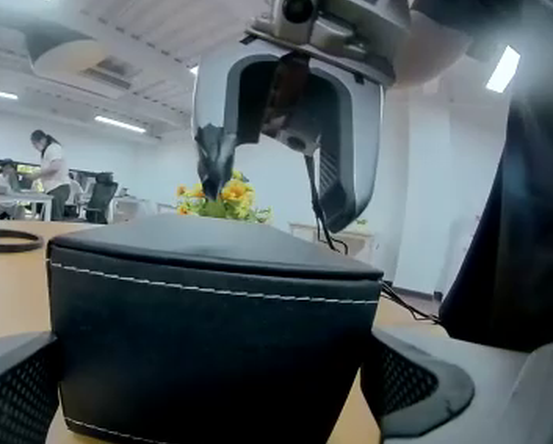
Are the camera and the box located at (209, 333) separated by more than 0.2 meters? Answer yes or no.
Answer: no
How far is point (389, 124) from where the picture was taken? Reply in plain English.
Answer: From the lens, point (389, 124) is about 3.252 meters away.
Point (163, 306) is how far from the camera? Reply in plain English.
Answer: The depth of point (163, 306) is 0.076 meters.
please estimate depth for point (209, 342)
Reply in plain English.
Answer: Measured from the camera, point (209, 342) is 0.078 meters away.
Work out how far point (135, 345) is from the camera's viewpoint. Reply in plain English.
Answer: Looking through the camera, point (135, 345) is about 0.072 meters away.
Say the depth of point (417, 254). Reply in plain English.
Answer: The estimated depth of point (417, 254) from the camera is 2.939 meters.
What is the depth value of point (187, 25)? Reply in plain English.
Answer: Point (187, 25) lies at roughly 2.078 meters from the camera.
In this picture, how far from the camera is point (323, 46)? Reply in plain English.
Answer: The camera is separated from point (323, 46) by 0.113 meters.
